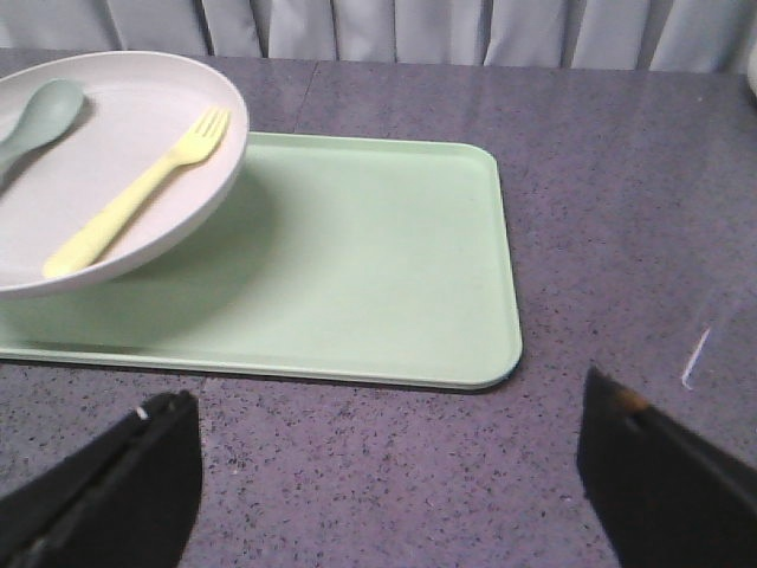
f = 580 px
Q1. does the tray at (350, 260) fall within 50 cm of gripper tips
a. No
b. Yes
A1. b

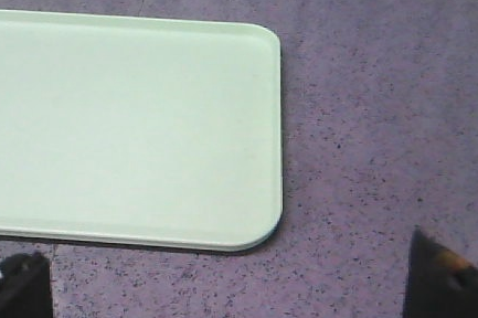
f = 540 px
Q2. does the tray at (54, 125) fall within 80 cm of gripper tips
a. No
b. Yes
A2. b

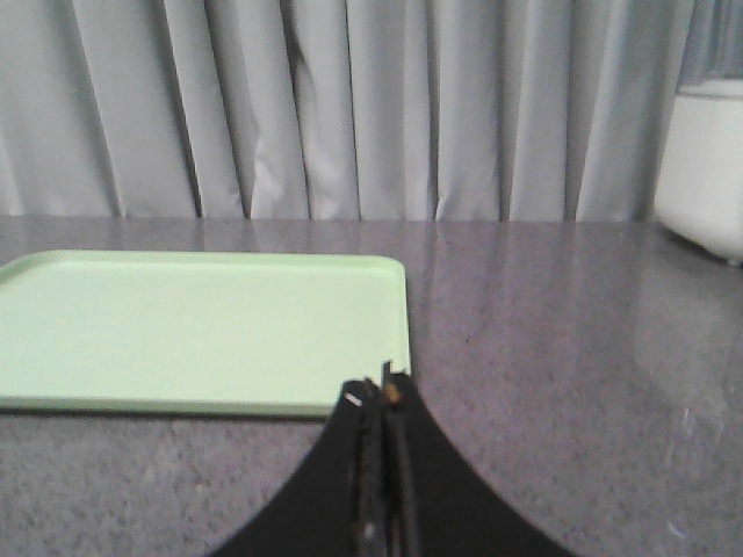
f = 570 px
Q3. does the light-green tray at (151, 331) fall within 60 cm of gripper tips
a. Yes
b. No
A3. a

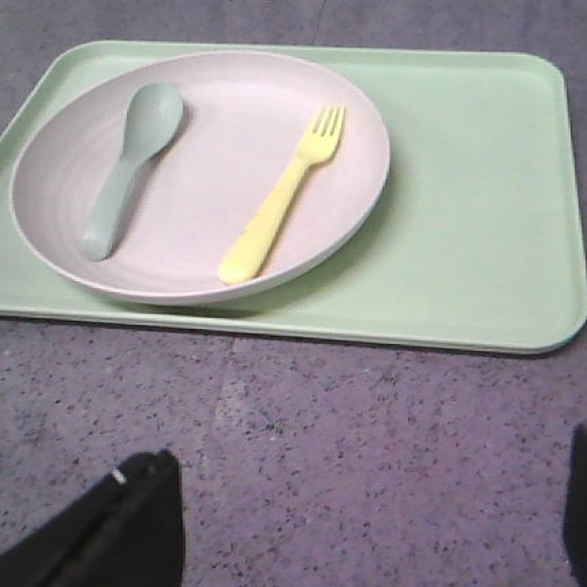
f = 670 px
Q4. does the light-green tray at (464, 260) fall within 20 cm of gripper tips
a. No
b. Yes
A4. a

